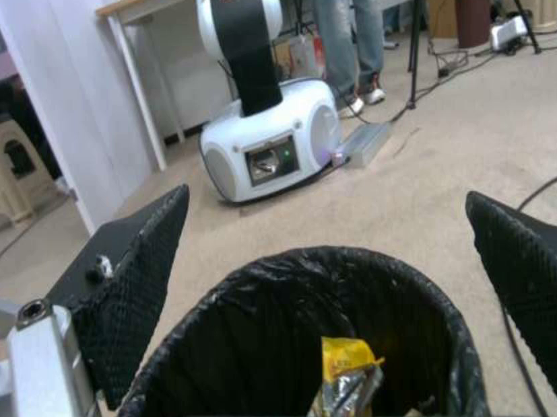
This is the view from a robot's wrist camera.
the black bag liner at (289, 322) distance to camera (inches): 12.6
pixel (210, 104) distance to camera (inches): 88.6
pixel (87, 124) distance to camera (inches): 57.7
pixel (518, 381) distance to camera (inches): 16.9
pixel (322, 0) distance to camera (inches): 54.0
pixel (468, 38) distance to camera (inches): 70.8
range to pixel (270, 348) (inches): 12.9
